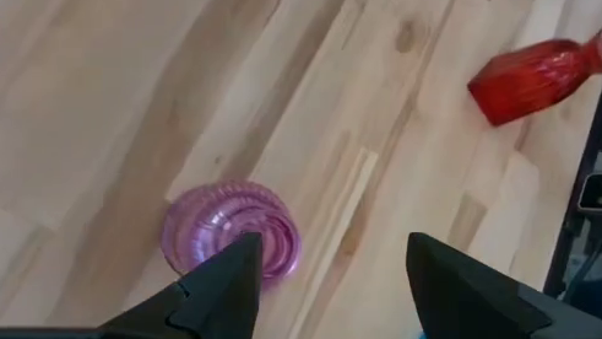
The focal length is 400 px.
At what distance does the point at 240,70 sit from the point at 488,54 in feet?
0.835

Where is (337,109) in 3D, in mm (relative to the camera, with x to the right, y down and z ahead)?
(30, -48, 324)

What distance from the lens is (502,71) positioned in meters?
0.356

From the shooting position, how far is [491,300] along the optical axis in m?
0.067

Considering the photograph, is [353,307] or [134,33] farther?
[353,307]

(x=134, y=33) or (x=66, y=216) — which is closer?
(x=66, y=216)

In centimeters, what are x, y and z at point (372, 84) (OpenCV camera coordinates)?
(6.0, -7.2, 33.9)

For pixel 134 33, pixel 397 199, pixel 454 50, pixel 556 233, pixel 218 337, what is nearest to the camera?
pixel 218 337

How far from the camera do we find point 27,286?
0.232 metres

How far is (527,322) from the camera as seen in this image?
0.060 m

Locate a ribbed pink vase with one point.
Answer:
[233,229]

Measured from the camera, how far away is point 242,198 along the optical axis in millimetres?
218

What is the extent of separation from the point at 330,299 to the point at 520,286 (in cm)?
24.6

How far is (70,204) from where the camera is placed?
245 mm

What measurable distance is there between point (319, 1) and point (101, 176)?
21.3 cm

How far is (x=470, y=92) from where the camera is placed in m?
0.380

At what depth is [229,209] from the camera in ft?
0.698

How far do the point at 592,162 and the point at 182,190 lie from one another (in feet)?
1.442
